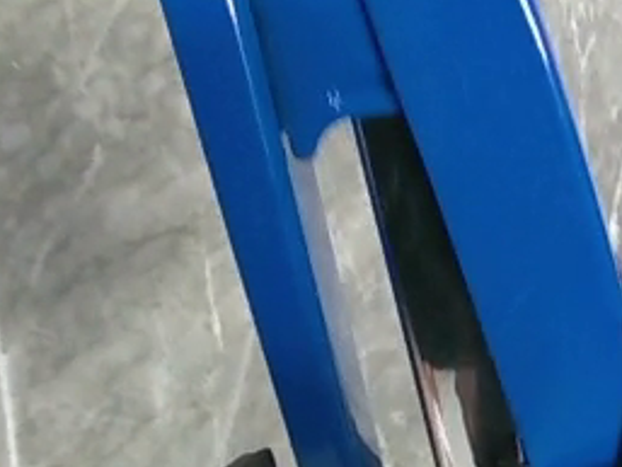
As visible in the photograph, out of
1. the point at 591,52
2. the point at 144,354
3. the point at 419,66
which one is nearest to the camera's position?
the point at 419,66

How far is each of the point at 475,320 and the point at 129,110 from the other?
0.193 metres

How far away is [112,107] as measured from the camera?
0.295 meters

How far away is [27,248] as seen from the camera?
0.270 m

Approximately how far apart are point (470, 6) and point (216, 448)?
0.755 feet

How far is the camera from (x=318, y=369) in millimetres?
124

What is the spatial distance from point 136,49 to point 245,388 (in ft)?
0.372

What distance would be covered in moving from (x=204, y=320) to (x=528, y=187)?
208mm

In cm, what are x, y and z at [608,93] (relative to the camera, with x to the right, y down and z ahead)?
(17.3, -8.1, 54.9)

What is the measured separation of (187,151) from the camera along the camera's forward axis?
31.5 cm

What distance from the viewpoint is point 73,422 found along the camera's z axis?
0.904ft

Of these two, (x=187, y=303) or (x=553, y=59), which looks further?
(x=187, y=303)

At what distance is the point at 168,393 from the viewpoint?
0.301 meters

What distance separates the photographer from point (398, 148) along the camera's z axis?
0.122 meters

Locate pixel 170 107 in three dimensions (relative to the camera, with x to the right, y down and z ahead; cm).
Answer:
(-4.3, -3.8, 31.1)

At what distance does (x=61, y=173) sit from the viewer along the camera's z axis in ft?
0.919

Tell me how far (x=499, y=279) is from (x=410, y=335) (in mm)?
17

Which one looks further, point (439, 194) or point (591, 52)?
point (591, 52)

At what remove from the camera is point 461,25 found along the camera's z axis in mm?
111

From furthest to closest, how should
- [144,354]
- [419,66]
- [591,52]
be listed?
1. [591,52]
2. [144,354]
3. [419,66]

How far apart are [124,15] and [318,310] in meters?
0.202

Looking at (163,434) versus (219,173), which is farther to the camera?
(163,434)

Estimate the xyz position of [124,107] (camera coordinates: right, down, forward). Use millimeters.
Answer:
(-55, -36, 298)
